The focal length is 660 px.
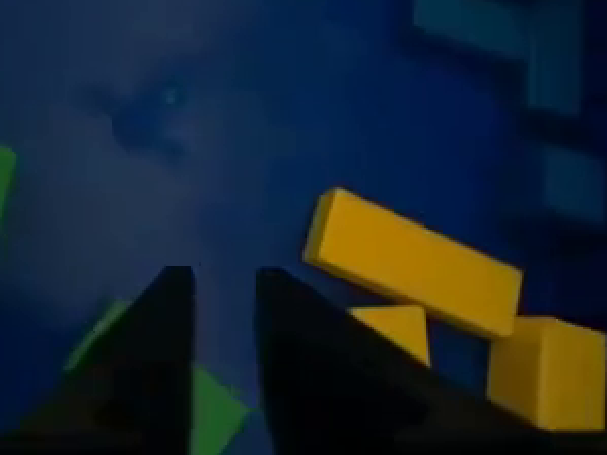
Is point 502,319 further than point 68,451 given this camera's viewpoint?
Yes

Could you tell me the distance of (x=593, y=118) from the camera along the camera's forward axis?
12.38 inches

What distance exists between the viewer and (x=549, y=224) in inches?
11.92

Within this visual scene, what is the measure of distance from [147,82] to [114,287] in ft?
0.258

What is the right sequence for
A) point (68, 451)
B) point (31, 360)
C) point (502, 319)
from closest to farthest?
point (68, 451)
point (31, 360)
point (502, 319)

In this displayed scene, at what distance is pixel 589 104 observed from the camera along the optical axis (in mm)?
317

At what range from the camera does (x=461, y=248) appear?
27.2 centimetres

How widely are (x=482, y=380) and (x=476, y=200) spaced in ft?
0.242

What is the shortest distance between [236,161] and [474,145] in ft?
0.360

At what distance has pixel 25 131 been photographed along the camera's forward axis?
21.9 cm

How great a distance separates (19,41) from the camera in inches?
8.75

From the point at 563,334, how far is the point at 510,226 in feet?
0.168

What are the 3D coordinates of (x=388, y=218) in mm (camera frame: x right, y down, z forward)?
(31, -4, 261)

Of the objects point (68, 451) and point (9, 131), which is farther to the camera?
point (9, 131)

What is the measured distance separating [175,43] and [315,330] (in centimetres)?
19.3

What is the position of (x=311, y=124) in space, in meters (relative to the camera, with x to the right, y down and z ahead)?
(0.002, -0.042, 0.270)

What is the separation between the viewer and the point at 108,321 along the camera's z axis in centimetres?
21.5

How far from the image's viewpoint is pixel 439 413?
0.214ft

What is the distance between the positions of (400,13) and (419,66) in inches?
0.98

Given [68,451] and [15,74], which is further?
[15,74]

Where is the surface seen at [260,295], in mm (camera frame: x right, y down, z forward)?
(-7, 10, 99)

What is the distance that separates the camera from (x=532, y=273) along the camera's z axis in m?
0.303

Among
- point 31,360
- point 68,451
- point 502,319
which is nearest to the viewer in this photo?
point 68,451
